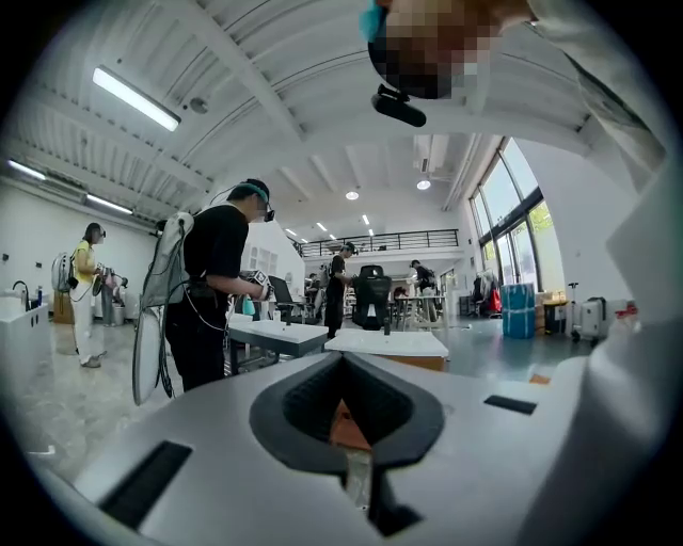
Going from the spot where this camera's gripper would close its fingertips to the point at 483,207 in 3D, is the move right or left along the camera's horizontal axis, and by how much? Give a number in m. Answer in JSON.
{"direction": "right", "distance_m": 4.929}

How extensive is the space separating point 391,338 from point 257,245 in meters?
3.895

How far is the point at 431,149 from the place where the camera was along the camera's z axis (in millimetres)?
3842

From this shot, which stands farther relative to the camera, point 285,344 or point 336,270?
point 336,270

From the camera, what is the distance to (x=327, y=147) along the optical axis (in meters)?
1.551

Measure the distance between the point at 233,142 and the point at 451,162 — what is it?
6345 millimetres

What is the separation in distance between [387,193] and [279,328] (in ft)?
21.634

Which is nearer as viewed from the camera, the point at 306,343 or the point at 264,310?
the point at 306,343

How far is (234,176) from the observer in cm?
200.8

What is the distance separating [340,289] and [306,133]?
2.142 metres

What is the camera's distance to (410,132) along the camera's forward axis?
1.260 m

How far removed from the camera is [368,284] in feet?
6.878

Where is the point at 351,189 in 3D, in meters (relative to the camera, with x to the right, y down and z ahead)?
(0.427, -3.551, 6.388)

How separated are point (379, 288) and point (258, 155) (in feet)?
8.153

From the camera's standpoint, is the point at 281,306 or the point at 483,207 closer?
the point at 281,306

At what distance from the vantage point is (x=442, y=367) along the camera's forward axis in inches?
23.92

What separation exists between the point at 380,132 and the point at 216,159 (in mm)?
2341

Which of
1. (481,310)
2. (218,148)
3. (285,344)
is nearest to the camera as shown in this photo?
(285,344)

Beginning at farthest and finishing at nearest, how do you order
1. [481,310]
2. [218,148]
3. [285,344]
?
[481,310] → [218,148] → [285,344]

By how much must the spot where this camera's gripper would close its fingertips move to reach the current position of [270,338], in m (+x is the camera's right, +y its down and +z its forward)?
(-0.474, 0.382, 0.852)

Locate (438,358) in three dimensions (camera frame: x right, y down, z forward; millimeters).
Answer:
(442, 397, 621)

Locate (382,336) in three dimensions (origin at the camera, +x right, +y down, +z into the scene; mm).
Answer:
(271, 425, 1006)

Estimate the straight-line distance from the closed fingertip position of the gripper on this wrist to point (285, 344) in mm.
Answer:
964

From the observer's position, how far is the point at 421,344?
0.769m

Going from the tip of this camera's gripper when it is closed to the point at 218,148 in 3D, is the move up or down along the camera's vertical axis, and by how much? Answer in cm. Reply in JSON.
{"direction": "up", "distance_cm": 178.6}

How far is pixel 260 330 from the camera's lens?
1076 mm

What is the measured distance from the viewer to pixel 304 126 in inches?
58.60
